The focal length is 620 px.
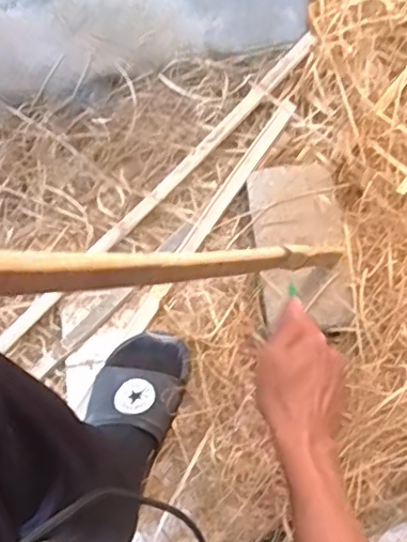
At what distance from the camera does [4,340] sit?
2.629 ft

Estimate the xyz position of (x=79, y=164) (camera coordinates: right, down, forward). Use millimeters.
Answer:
(-165, -142, 879)

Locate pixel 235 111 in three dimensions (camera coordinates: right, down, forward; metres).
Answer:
(0.044, -0.207, 0.834)

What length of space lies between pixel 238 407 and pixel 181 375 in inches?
3.32

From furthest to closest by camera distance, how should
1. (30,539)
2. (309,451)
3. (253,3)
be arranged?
(253,3)
(309,451)
(30,539)

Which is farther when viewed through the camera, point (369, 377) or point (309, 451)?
point (369, 377)

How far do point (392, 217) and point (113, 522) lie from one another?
472 millimetres

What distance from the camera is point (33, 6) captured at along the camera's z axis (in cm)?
77.2

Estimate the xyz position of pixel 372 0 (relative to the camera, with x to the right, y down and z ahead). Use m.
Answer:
(0.230, -0.364, 0.853)

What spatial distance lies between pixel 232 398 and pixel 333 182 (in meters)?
0.296

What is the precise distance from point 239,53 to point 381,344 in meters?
0.445

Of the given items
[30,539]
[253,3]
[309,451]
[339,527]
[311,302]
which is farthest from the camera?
[253,3]

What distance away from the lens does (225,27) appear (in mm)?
834

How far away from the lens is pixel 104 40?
834 millimetres

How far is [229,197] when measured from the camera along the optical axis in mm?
816

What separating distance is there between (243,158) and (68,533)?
0.505 m

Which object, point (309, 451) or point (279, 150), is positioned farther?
point (279, 150)

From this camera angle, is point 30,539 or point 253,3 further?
point 253,3

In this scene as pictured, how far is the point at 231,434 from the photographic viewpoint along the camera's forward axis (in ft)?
2.298

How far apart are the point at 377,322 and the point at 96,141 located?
0.455 metres

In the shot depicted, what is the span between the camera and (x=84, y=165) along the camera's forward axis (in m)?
0.877

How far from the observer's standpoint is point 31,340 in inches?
32.73

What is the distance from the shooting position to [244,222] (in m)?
0.803
